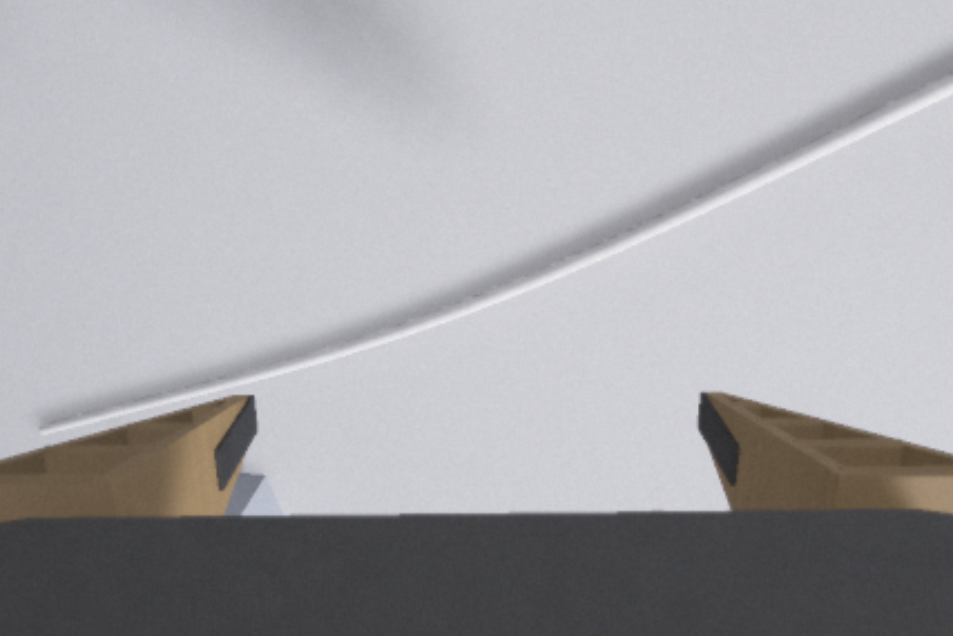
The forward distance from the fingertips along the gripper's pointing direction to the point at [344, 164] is 54 millimeters.
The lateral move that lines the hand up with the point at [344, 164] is 29 millimeters to the left.
